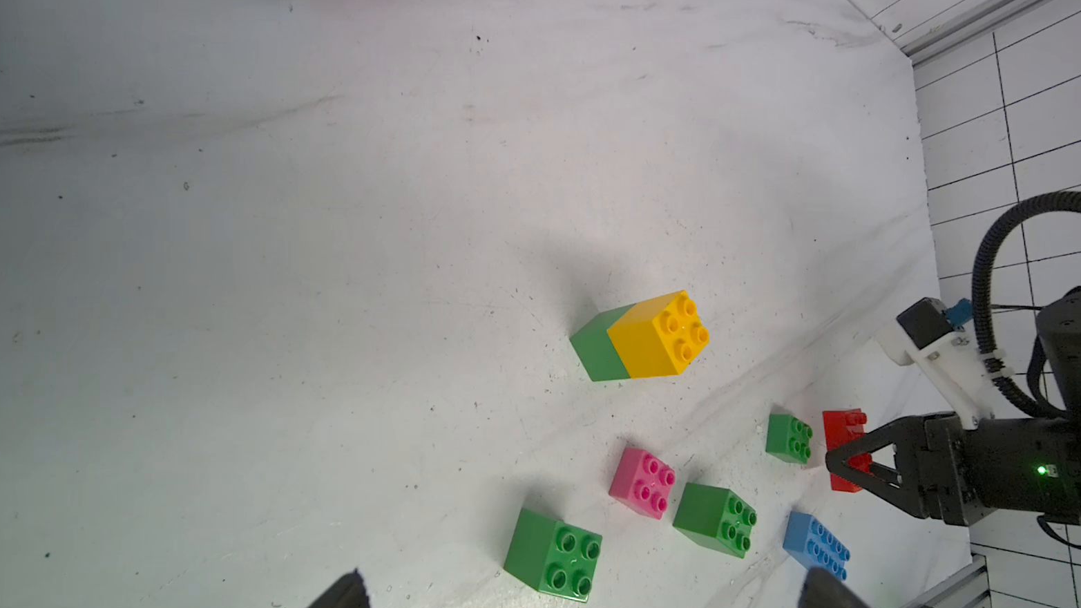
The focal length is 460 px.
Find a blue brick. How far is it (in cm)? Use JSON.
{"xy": [811, 544], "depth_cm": 38.5}
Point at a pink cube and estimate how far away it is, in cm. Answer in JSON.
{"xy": [646, 477], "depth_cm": 29.5}
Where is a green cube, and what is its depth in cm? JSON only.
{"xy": [553, 553], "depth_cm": 23.0}
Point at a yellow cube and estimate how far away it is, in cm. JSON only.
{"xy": [659, 334], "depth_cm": 23.8}
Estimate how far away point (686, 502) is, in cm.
32.9
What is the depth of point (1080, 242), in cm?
59.1
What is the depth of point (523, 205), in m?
0.29
